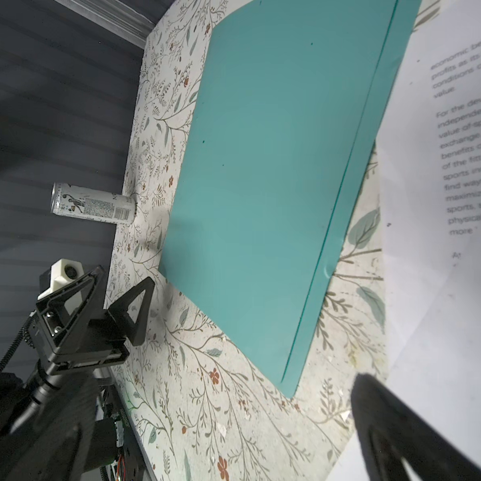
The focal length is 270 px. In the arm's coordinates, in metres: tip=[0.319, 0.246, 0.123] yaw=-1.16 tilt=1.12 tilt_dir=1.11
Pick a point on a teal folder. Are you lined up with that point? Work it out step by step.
Teal folder: at (302, 64)
Where the gripper would land if lowered straight down: (373, 360)
Offset right in the picture ≈ -0.020 m
Offset up in the picture ≈ 0.219 m
Picture right, in the arm's axes = (cos(yaw), sin(yaw)) = (cos(-1.16), sin(-1.16)) = (0.399, -0.917)
Picture up, in the arm's axes = (-sin(yaw), cos(yaw)) = (0.917, 0.399)
Move = offset right × picture right + offset up × picture up = -0.020 × (0.399, -0.917) + 0.219 × (0.917, 0.399) = (0.193, 0.106) m
Target = tip + move = (0.319, 0.246) + (0.193, 0.106) = (0.512, 0.352) m
Length of the move = √(0.193² + 0.106²) = 0.220 m
Lined up (within 0.02 m)? 0.220 ≥ 0.02, so no
